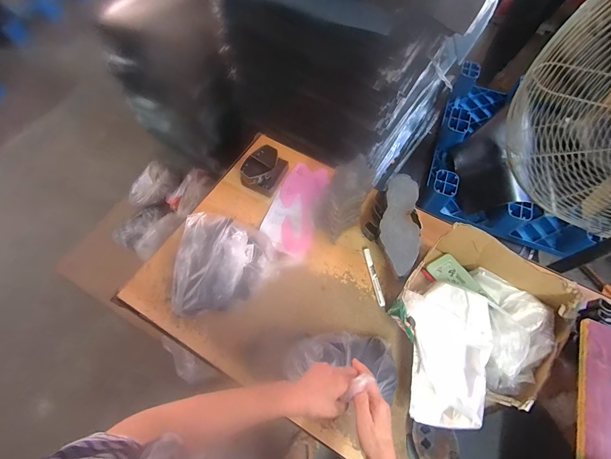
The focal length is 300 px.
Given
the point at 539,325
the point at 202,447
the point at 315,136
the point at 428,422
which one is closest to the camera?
the point at 202,447

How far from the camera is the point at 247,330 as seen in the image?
677mm

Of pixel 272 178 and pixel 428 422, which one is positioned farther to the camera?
pixel 272 178

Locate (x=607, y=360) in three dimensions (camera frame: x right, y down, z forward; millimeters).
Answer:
(525, 228, 515)

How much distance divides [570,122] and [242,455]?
1.818 m

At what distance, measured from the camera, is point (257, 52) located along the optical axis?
1092 millimetres

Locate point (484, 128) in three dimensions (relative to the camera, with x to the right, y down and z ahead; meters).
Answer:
(0.784, -0.443, 1.295)

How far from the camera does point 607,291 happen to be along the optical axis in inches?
61.47

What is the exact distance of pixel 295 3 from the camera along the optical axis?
3.108ft

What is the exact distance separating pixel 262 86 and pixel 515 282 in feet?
3.565

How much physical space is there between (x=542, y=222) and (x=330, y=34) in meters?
1.102

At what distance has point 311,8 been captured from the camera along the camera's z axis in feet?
3.150

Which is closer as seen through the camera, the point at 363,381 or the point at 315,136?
the point at 363,381

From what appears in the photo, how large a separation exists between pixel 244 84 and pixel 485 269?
105.5cm

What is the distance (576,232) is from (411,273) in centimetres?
97.4

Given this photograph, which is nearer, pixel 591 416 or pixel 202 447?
pixel 202 447

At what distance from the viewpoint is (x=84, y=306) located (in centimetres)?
157.6

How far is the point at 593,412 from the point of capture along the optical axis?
477 millimetres

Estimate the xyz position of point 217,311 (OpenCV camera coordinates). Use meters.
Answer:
(-0.205, 0.190, 0.685)

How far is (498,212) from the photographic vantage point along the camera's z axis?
116.1 centimetres

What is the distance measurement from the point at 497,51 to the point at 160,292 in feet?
8.408

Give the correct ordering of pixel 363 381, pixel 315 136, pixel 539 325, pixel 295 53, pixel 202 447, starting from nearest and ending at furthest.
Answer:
pixel 202 447, pixel 363 381, pixel 539 325, pixel 295 53, pixel 315 136

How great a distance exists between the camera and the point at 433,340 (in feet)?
2.040
